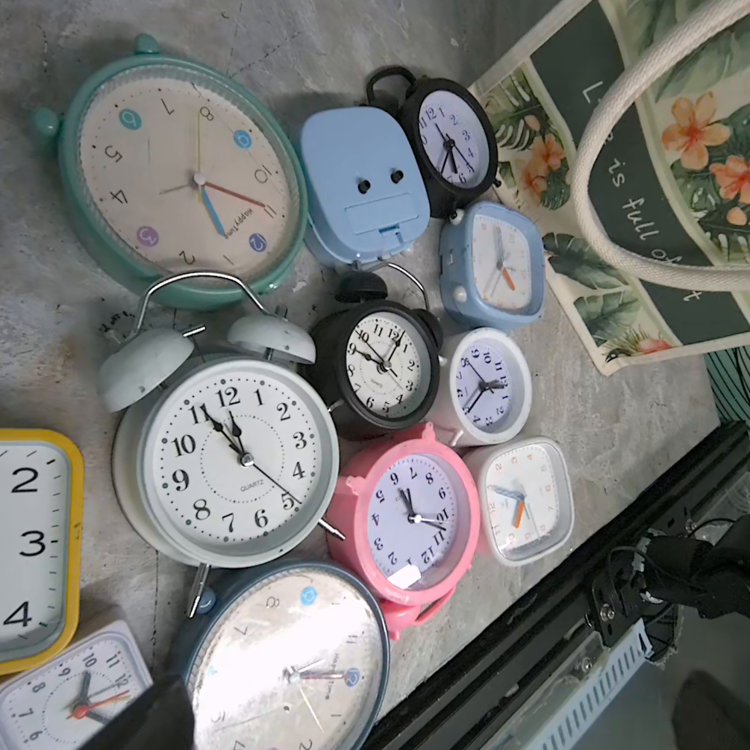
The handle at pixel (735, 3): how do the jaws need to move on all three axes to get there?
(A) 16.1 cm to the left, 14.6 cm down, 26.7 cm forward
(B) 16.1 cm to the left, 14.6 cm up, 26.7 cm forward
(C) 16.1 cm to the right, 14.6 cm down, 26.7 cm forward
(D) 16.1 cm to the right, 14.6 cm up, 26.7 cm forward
(D) 16.1 cm to the right, 14.6 cm up, 26.7 cm forward
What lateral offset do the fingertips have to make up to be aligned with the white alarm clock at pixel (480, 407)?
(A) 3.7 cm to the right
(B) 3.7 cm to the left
(A) 3.7 cm to the right
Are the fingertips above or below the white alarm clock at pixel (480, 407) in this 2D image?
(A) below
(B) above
(A) below
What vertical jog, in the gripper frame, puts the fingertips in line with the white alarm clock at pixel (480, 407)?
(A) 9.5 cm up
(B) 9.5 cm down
(B) 9.5 cm down
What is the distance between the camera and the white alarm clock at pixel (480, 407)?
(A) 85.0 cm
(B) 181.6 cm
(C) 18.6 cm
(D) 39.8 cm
(D) 39.8 cm
